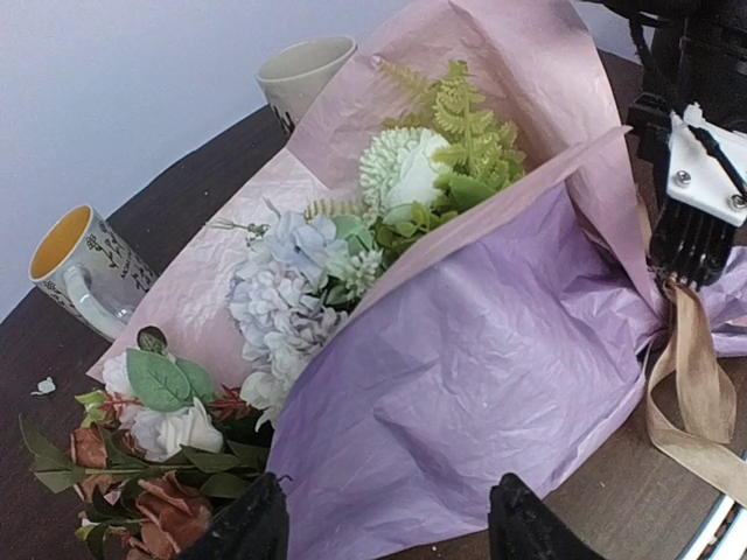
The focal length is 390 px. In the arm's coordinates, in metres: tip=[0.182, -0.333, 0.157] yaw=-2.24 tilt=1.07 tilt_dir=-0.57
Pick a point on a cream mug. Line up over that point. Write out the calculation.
Cream mug: at (86, 268)
Going straight down, the gripper lands at: (425, 518)
Error right in the image ≈ -0.258 m
Error up in the image ≈ 0.155 m
Image right, in the arm's axes = (cos(yaw), sin(yaw)) = (cos(-2.24), sin(-2.24)) = (-0.620, -0.784)
Image up, in the arm's axes = (-sin(yaw), cos(yaw)) = (0.784, -0.620)
Move = error right · image right + error up · image up = -0.258 · (-0.620, -0.784) + 0.155 · (0.784, -0.620) = (0.281, 0.106) m
Goal = tip + move = (0.182, -0.333) + (0.281, 0.106) = (0.463, -0.227) m
Distance to move = √(0.281² + 0.106²) = 0.300 m
Lined up already (within 0.02 m)? 0.300 ≥ 0.02, so no
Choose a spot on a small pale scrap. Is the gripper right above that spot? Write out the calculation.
Small pale scrap: at (44, 385)
Going straight down, the gripper lands at: (425, 518)
Error right in the image ≈ -0.416 m
Error up in the image ≈ 0.091 m
Image right, in the arm's axes = (cos(yaw), sin(yaw)) = (cos(-2.24), sin(-2.24)) = (-0.620, -0.784)
Image up, in the arm's axes = (-sin(yaw), cos(yaw)) = (0.784, -0.620)
Move = error right · image right + error up · image up = -0.416 · (-0.620, -0.784) + 0.091 · (0.784, -0.620) = (0.329, 0.270) m
Goal = tip + move = (0.182, -0.333) + (0.329, 0.270) = (0.511, -0.063) m
Distance to move = √(0.329² + 0.270²) = 0.426 m
Lined up (within 0.02 m)? 0.426 ≥ 0.02, so no
